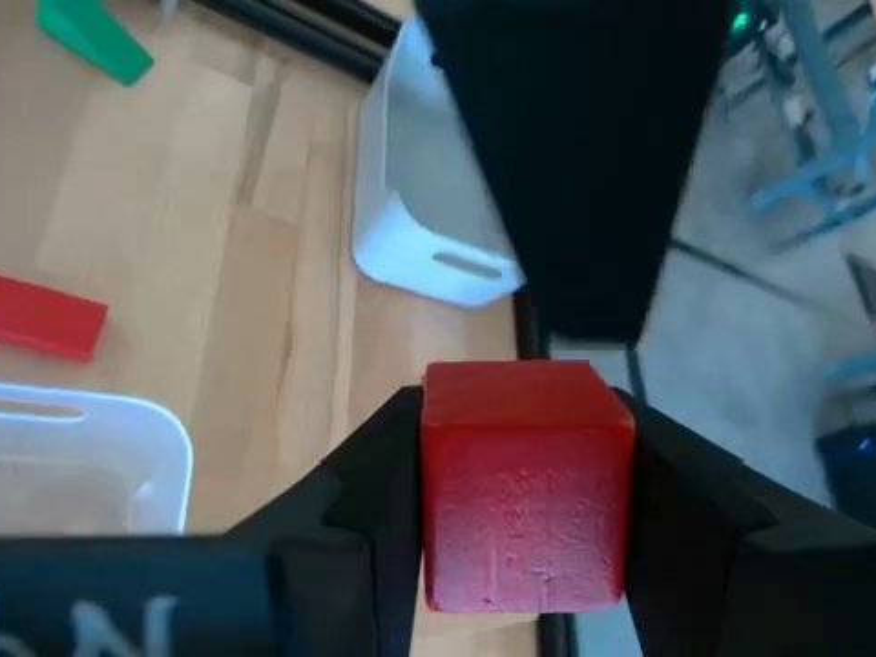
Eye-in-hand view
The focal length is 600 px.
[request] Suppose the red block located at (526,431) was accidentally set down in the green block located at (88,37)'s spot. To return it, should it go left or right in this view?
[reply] right
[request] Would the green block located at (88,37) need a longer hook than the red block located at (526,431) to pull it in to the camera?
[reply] yes
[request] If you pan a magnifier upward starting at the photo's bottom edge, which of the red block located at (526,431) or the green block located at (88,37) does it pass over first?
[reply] the red block
